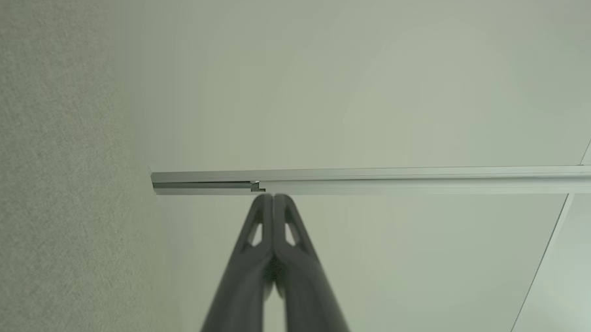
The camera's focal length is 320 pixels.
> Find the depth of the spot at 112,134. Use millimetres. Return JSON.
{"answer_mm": 304}
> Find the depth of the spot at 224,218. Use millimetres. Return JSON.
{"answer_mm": 702}
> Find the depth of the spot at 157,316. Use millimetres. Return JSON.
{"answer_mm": 384}
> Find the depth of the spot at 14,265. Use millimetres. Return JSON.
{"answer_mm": 177}
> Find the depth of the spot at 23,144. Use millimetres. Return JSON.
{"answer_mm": 193}
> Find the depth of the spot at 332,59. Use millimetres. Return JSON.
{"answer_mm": 599}
